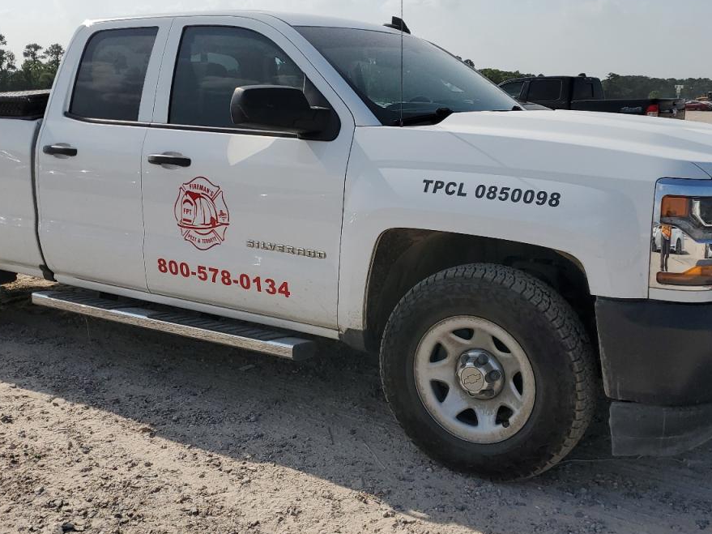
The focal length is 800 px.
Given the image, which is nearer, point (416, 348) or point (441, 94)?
point (416, 348)

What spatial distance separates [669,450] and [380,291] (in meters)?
1.40

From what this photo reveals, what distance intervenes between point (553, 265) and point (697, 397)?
2.59 ft

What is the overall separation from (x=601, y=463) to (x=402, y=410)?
37.4 inches

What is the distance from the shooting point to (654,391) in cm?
307

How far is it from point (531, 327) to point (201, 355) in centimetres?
254

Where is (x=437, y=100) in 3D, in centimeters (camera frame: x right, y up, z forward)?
(41, 85, 407)

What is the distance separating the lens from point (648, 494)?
3.46 metres

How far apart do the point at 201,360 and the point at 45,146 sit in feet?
5.17

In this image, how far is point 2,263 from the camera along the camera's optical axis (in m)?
5.11

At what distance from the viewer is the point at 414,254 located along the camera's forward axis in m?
3.74

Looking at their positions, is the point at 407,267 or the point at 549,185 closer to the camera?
the point at 549,185

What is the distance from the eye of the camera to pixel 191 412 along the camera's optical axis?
4.22 meters

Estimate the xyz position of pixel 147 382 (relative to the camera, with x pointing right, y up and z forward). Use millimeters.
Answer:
(-1207, -667, 4638)

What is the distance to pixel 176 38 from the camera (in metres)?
4.32

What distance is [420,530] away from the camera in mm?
3125

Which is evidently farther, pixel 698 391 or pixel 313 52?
pixel 313 52

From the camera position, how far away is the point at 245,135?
393 cm

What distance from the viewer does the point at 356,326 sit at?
12.2 ft

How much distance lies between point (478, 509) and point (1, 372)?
3.04 metres

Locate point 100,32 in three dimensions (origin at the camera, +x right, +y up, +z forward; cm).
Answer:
(-150, 138, 466)
